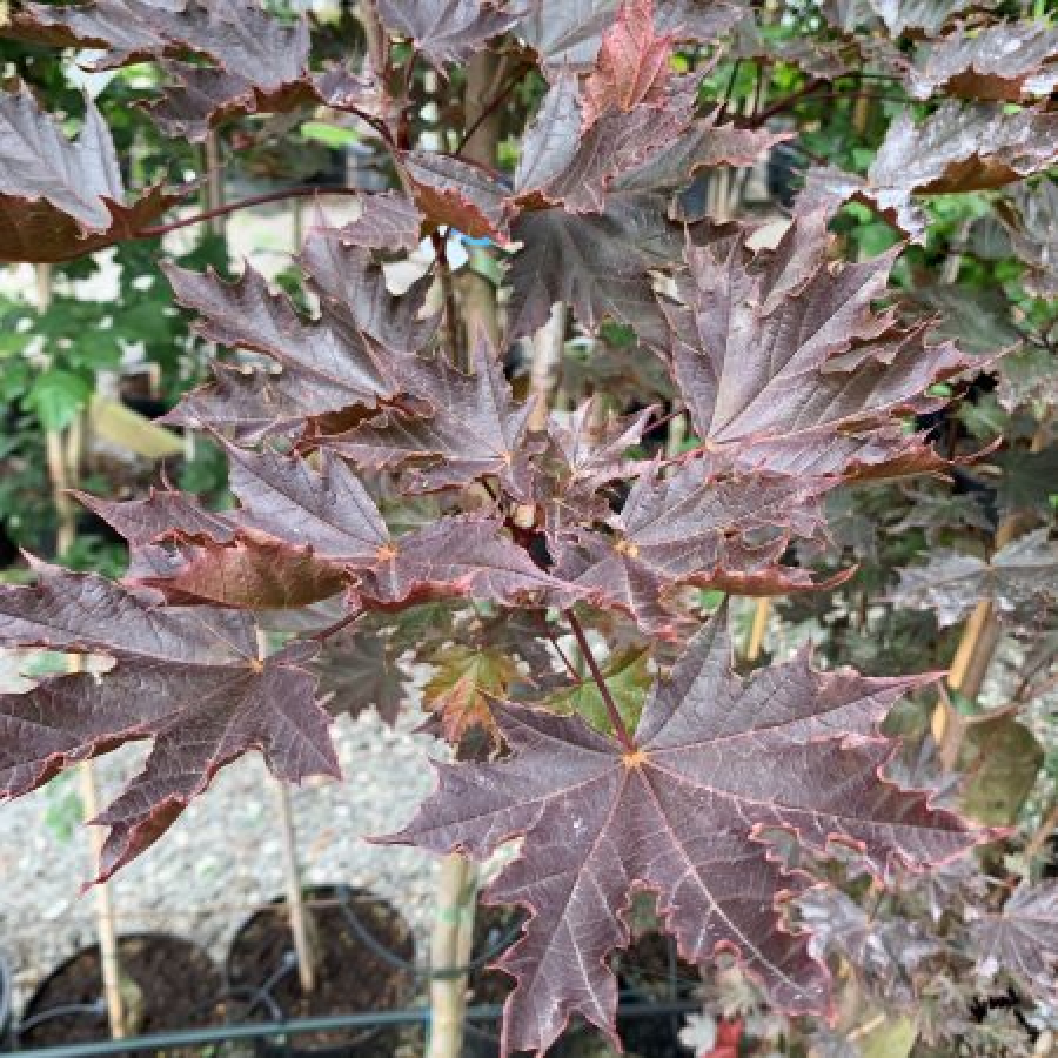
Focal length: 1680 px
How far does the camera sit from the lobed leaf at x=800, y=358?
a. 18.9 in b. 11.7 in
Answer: a
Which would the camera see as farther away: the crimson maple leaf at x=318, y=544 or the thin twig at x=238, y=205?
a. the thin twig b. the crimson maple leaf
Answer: a
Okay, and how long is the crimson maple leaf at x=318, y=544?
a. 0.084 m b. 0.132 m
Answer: b
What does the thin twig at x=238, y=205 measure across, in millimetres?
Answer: 2 mm
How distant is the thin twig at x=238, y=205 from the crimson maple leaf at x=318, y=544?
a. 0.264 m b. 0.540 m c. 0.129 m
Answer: c
